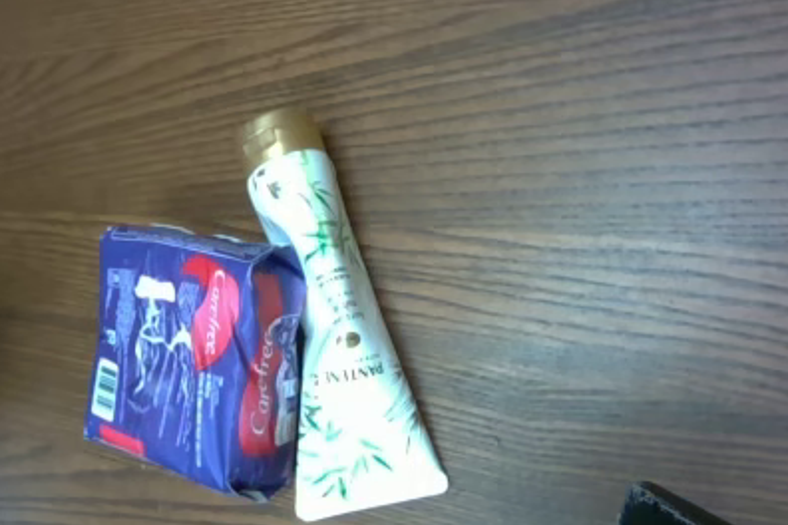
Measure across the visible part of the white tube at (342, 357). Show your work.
Actual span ≈ 21.0 cm
Opposite edges: (289, 110), (374, 506)
Apparent span = √((374 - 289)² + (506 - 110)²) = 405 px
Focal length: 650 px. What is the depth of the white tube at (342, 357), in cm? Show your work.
Distance from the camera = focal length × actual span / apparent span = 650 × 21.0 / 405 = 33.7 cm
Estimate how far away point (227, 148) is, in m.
0.410
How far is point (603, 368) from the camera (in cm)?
30.2
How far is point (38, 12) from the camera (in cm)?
50.6
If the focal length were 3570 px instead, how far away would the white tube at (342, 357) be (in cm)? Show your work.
Distance from the camera = focal length × actual span / apparent span = 3570 × 21.0 / 405 = 185.1 cm
